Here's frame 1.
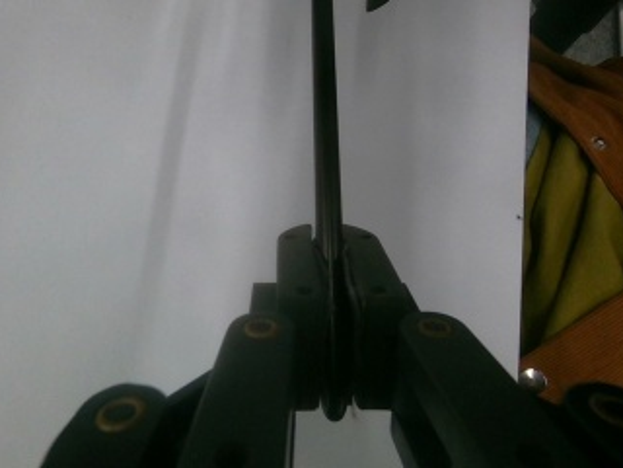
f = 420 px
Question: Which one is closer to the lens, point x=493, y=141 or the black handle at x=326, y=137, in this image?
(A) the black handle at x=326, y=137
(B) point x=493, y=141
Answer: (A)

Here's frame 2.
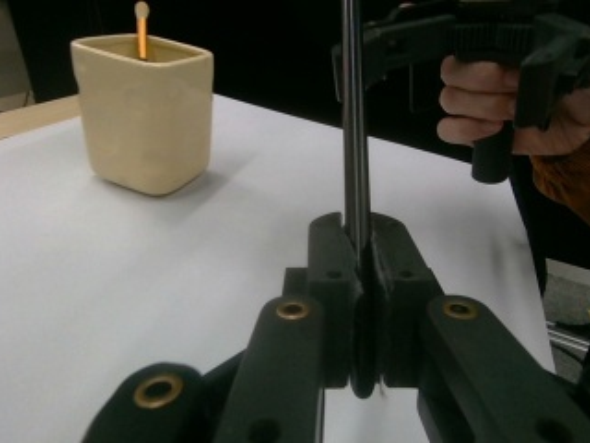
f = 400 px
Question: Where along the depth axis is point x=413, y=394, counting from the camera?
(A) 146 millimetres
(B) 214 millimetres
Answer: (B)

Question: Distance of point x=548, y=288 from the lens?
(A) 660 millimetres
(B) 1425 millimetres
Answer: (B)

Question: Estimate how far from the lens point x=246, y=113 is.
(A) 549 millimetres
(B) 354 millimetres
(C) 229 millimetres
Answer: (A)

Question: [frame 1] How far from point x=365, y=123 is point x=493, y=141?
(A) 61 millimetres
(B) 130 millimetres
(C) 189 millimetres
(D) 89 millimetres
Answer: (A)

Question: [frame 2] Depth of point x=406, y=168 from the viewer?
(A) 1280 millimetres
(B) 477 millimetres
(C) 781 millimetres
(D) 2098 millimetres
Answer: (B)

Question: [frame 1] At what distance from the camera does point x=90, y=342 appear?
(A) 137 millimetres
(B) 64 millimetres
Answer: (A)

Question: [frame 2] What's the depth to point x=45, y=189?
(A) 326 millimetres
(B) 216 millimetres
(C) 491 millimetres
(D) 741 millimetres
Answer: (A)

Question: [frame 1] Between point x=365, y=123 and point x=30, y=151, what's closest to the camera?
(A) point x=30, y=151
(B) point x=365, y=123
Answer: (A)

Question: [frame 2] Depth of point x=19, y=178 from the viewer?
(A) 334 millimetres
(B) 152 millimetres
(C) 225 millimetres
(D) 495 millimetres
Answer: (A)

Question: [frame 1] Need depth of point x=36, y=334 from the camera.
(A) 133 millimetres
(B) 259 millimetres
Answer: (A)

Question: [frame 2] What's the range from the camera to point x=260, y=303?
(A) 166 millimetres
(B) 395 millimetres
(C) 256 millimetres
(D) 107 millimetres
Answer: (C)

